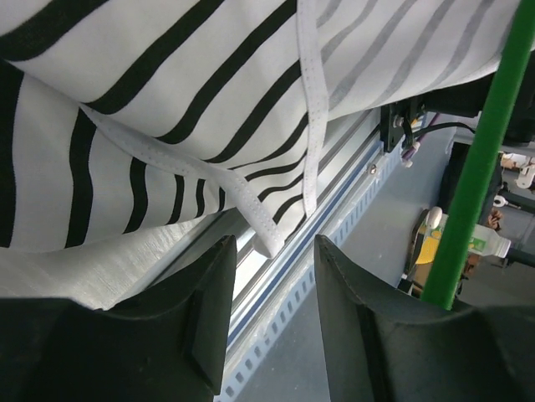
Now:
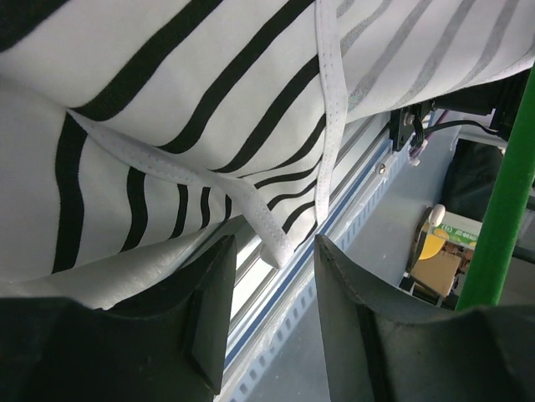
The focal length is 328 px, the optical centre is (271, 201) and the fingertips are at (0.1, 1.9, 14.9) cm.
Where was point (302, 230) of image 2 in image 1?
[292, 221]
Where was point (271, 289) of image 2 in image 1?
[265, 281]
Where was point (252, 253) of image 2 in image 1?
[245, 245]
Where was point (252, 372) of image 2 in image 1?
[248, 361]
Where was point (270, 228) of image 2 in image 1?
[261, 218]
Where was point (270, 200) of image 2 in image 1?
[260, 192]
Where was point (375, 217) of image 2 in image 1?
[369, 216]
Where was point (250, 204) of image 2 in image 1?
[241, 196]
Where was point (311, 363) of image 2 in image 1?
[307, 359]
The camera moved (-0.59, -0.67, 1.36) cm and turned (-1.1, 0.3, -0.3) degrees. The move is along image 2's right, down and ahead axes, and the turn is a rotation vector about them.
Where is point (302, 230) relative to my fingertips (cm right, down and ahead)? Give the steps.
Match in image 1: (292, 221)
Lens distortion: small
With the camera's turn undone = (292, 221) rotated by (1.1, -0.3, 0.3) degrees = (290, 215)
Disparity in y = 215 − 230 = -15 px
Pixels from centre = 215 − 201 = 14 px
Depth = (focal length × move down − pixels from centre × move ahead) ÷ disparity = (328 × (-0.67) − 14 × 1.36) ÷ (-15) = (-219.76 − 19.04) ÷ (-15) = -238.8 ÷ (-15) = 15.9 cm
Right of the camera = (x − centre x) × depth ÷ focal length = (302 − 271) × 15.9 ÷ 328 = 1.5 cm
Down from the camera = (y − centre y) × depth ÷ focal length = (230 − 201) × 15.9 ÷ 328 = 1.4 cm
From the fingertips = (right, down, depth) − fingertips = (1.5, 1.4, 15.9) − (0.1, 1.9, 14.9) = (1.4, -0.5, 1.0) cm
Between the fingers? maybe
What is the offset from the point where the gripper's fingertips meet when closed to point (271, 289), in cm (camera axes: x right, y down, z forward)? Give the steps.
Match in image 1: (265, 281)
Lens distortion: small
With the camera's turn undone = (265, 281) rotated by (1.1, -0.3, 0.3) degrees = (263, 274)
Disparity in y = 274 − 289 = -15 px
Pixels from centre = 274 − 201 = 73 px
Depth = (focal length × move down − pixels from centre × move ahead) ÷ disparity = (328 × (-0.67) − 73 × 1.36) ÷ (-15) = (-219.76 − 99.28) ÷ (-15) = -319.04 ÷ (-15) = 21.3 cm
Right of the camera = (x − centre x) × depth ÷ focal length = (271 − 271) × 21.3 ÷ 328 = 0.0 cm
Down from the camera = (y − centre y) × depth ÷ focal length = (289 − 201) × 21.3 ÷ 328 = 5.7 cm
From the fingertips = (right, down, depth) − fingertips = (0.0, 5.7, 21.3) − (0.1, 1.9, 14.9) = (-0.1, 3.8, 6.4) cm
Between the fingers? no
